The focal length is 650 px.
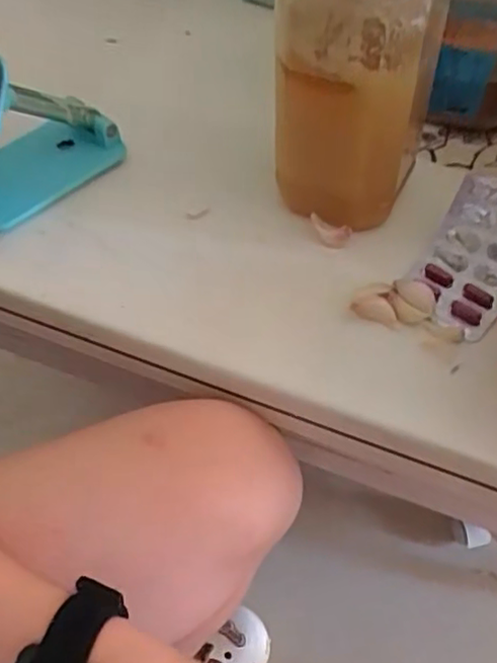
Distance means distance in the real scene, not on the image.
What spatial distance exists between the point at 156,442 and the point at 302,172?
0.185 metres

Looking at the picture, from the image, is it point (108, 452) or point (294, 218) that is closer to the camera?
point (108, 452)

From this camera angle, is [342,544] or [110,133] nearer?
[110,133]

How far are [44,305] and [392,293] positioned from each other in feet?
0.656

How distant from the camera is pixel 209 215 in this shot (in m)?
0.427

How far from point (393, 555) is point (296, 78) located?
1.925 ft

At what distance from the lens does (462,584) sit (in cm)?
73.1

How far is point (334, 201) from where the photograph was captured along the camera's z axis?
40.0 cm

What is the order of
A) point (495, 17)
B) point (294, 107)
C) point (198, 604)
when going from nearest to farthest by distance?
point (198, 604) < point (294, 107) < point (495, 17)

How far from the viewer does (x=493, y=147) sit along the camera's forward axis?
18.33 inches

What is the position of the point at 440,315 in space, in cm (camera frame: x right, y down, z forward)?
(10.8, -0.8, 36.5)

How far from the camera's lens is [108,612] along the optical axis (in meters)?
0.271

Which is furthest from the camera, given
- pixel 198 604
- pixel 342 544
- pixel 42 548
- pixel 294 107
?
pixel 342 544

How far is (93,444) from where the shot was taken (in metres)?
0.336

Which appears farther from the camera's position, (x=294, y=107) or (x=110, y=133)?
(x=110, y=133)

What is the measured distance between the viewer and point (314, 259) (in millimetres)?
395

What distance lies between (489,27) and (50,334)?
1.094ft

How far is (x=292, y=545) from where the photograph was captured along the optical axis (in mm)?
771

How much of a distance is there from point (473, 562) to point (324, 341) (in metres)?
0.528

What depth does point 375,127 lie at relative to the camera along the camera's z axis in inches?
14.14

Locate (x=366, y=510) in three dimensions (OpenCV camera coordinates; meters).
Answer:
(0.150, 0.226, 0.791)

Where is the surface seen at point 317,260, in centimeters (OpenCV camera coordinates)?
(4.1, -4.1, 39.5)

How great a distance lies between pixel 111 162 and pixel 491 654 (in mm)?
634
